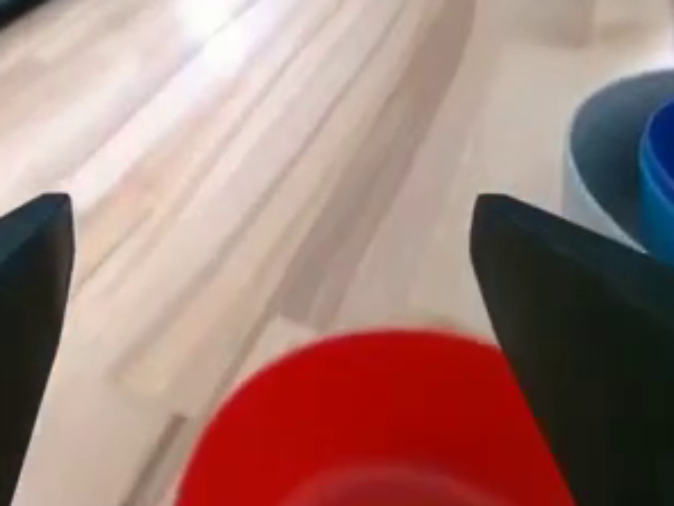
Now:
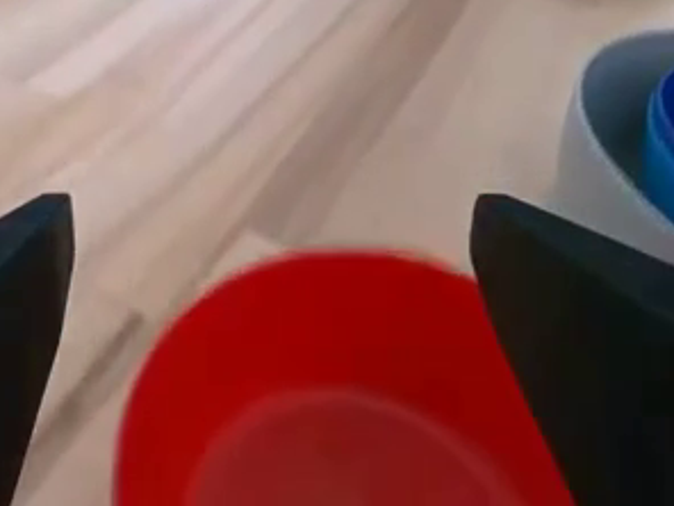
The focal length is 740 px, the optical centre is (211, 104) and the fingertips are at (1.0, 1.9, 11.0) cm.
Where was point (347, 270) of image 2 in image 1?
[376, 348]
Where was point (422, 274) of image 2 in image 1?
[448, 346]
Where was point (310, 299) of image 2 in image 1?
[341, 382]
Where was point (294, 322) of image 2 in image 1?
[330, 405]
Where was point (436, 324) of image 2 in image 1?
[467, 395]
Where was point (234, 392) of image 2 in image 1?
[281, 478]
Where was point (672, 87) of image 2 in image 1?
[659, 128]
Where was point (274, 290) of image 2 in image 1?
[309, 374]
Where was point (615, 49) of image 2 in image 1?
[599, 97]
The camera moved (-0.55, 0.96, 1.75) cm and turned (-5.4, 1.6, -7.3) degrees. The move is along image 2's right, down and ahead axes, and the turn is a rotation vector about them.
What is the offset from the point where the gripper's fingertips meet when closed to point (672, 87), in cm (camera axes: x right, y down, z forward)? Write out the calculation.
In image 1: (659, 128)
Lens distortion: small
Corrected for the turn = (659, 128) rotated by (5.4, -1.6, 7.3) degrees = (628, 113)
Parallax in x = 628 - 672 = -44 px
Pixels from centre = 628 - 211 = 417 px
Depth = (focal length × move right - pixels from centre × move ahead) / parallax = (740 × (-0.55) - 417 × 1.75) / (-44) = (-407 - 729.75) / (-44) = -1136.75 / (-44) = 25.8 cm
Right of the camera ≈ 16.2 cm
Down from the camera ≈ -0.6 cm
Offset = (right, down, depth) - fingertips = (16.2, -0.6, 25.8) - (1.0, 1.9, 11.0) = (15.2, -2.5, 14.8) cm
Between the fingers? no
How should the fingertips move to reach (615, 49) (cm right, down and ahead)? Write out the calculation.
In image 1: (599, 97)
Lens distortion: small
Corrected for the turn = (599, 97) rotated by (5.4, -1.6, 7.3) degrees = (576, 75)
Parallax in x = 576 - 615 = -39 px
Pixels from centre = 576 - 211 = 365 px
Depth = (focal length × move right - pixels from centre × move ahead) / parallax = (740 × (-0.55) - 365 × 1.75) / (-39) = (-407 - 638.75) / (-39) = -1045.75 / (-39) = 26.8 cm
Right of the camera = (x - centre x) × depth / focal length = (615 - 211) × 26.8 / 740 = 14.6 cm
Down from the camera = (y - centre y) × depth / focal length = (49 - 104) × 26.8 / 740 = -2.0 cm
Offset = (right, down, depth) - fingertips = (14.6, -2.0, 26.8) - (1.0, 1.9, 11.0) = (13.6, -3.9, 15.8) cm
Between the fingers? no
